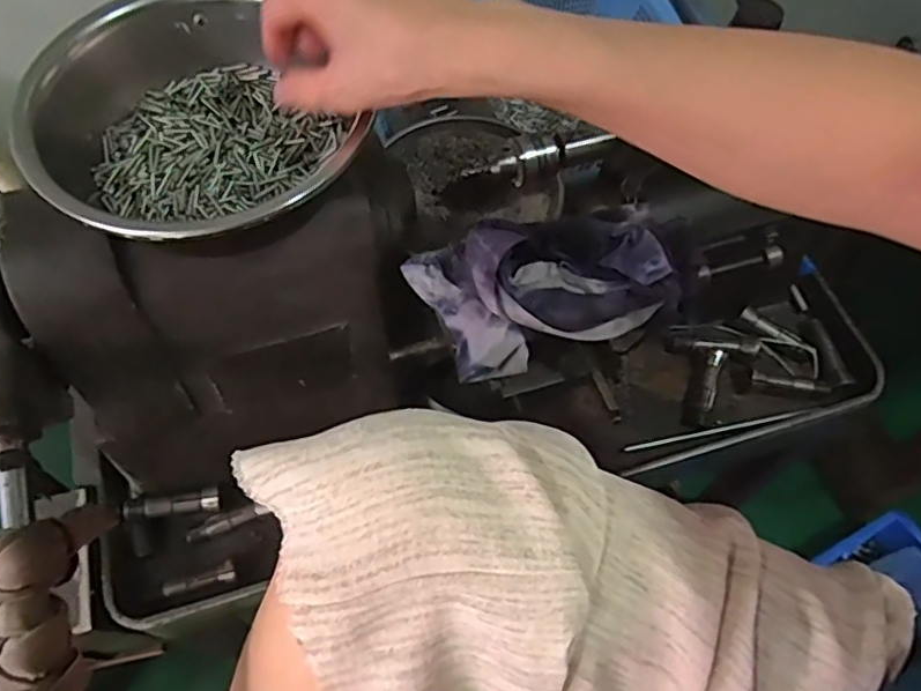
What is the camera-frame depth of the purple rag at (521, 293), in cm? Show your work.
Edge pixels: (438, 316), (662, 235)
True size across the view: about 15.1 cm
Apparent size = sqrt((662 - 438)^2 + (316 - 235)^2) = 238 px
Focal length: about 700 px
Distance from the camera = focal length * true size / apparent size = 700 * 15.1 / 238 = 44.4 cm
